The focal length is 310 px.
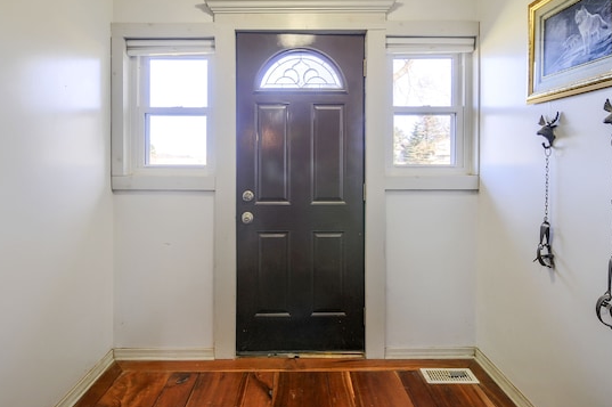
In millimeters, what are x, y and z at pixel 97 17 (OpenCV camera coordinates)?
(-1215, -1083, 1737)

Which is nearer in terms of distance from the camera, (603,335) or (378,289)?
(603,335)

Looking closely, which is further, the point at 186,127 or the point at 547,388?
the point at 186,127

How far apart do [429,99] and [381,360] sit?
5.54 ft

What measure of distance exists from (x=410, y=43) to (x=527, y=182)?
3.53 ft

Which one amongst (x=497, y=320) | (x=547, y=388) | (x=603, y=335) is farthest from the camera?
(x=497, y=320)

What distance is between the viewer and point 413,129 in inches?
81.3

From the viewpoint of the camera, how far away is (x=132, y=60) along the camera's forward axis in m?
1.95

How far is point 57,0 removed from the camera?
143 centimetres

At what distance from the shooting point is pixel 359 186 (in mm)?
1987

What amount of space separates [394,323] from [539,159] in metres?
1.23

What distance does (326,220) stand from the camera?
1.99 m

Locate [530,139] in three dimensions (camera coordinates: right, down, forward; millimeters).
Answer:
(1101, -317, 1567)

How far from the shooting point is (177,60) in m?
1.99

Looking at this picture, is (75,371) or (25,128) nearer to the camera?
(25,128)

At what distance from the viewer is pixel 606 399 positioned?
1.23 meters

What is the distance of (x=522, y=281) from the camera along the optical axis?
64.9 inches

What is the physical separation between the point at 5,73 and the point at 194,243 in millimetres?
1200

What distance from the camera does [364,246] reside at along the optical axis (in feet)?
6.59

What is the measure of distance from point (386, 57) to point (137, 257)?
204 cm

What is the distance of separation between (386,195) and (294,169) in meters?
0.61

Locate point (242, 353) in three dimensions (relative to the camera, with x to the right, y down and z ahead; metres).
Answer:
(-0.40, 0.94, 1.99)

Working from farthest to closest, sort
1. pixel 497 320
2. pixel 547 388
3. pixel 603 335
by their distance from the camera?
pixel 497 320 > pixel 547 388 > pixel 603 335
